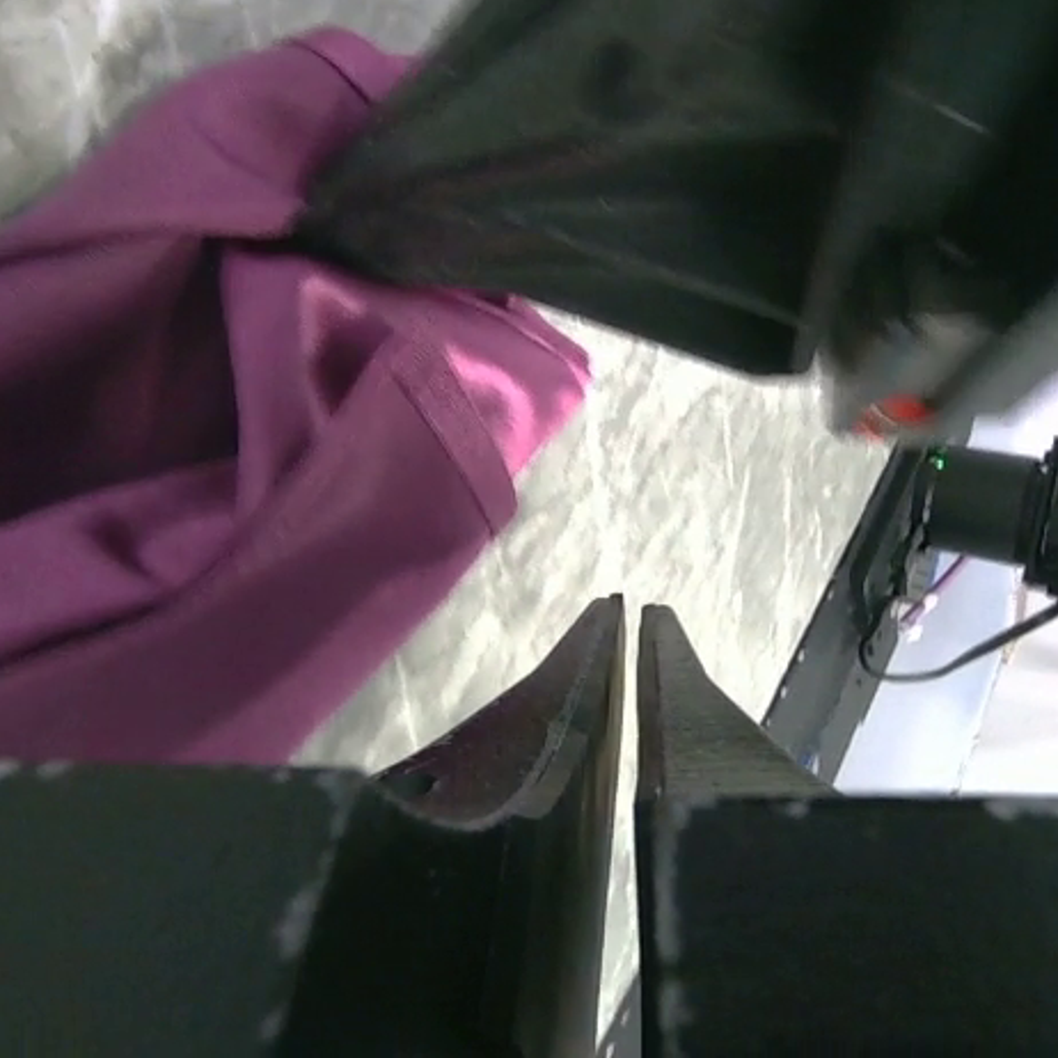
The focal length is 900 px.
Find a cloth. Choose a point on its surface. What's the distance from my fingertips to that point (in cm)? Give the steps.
Where the fingertips would meet: at (629, 620), depth ~ 14.9 cm
Cloth: at (227, 456), depth ~ 14.1 cm
Ahead = object depth - fingertip depth = 14.1 - 14.9 = -0.8 cm
Right of the fingertips ~ -6.3 cm
Down from the fingertips ~ -2.7 cm
Distance = sqrt(ahead**2 + right**2 + down**2) = sqrt((-0.8)**2 + (-6.3)**2 + (-2.7)**2) = 6.9 cm
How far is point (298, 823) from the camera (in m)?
0.032
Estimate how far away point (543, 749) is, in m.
0.085
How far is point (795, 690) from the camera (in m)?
0.417
